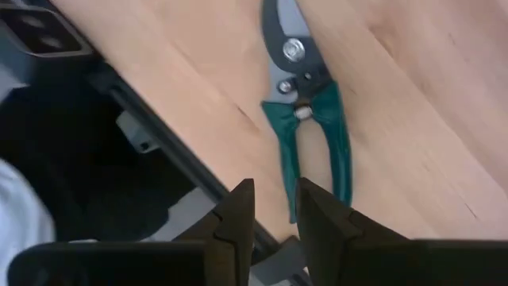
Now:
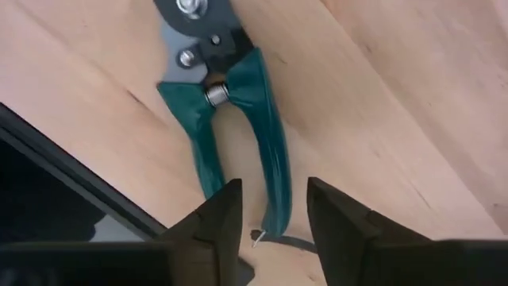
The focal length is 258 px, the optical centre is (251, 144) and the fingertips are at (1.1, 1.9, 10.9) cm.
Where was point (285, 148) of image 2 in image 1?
[350, 156]
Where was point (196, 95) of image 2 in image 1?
[287, 112]
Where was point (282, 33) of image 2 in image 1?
[354, 72]
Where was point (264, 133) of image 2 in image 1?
[335, 142]
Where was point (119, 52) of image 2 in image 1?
[236, 80]
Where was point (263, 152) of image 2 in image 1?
[333, 157]
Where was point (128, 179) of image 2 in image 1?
[225, 170]
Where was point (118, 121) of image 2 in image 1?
[227, 127]
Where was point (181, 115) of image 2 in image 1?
[275, 125]
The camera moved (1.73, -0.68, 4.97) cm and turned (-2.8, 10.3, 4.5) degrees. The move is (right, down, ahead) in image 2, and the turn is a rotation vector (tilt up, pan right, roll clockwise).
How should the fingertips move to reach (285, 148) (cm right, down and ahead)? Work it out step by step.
In image 1: (350, 156)
Lens distortion: small
With the camera's turn undone = (350, 156) rotated by (2.8, -10.3, -4.5) degrees = (300, 137)
Shift in x = 300 - 285 = 15 px
Pixels from centre = 300 - 251 = 49 px
Depth = (focal length × move right - pixels from centre × move ahead) / shift = (258 × 1.73 - 49 × 4.97) / 15 = (446.34 - 243.53) / 15 = 202.81 / 15 = 13.5 cm
Right of the camera = (x - centre x) × depth / focal length = (285 - 251) × 13.5 / 258 = 1.8 cm
Down from the camera = (y - centre y) × depth / focal length = (148 - 144) × 13.5 / 258 = 0.2 cm
Offset = (right, down, depth) - fingertips = (1.8, 0.2, 13.5) - (1.1, 1.9, 10.9) = (0.7, -1.7, 2.6) cm
Between the fingers? no
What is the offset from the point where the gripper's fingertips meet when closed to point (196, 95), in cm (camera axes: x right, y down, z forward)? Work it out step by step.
In image 1: (287, 112)
Lens distortion: small
With the camera's turn undone = (287, 112) rotated by (2.8, -10.3, -4.5) degrees = (237, 98)
Shift in x = 237 - 196 = 41 px
Pixels from centre = 237 - 251 = -14 px
Depth = (focal length × move right - pixels from centre × move ahead) / shift = (258 × 1.73 - (-14) × 4.97) / 41 = (446.34 - (-69.58)) / 41 = 515.92 / 41 = 12.6 cm
Right of the camera = (x - centre x) × depth / focal length = (196 - 251) × 12.6 / 258 = -2.7 cm
Down from the camera = (y - centre y) × depth / focal length = (95 - 144) × 12.6 / 258 = -2.4 cm
Offset = (right, down, depth) - fingertips = (-2.7, -2.4, 12.6) - (1.1, 1.9, 10.9) = (-3.8, -4.3, 1.7) cm
Between the fingers? no
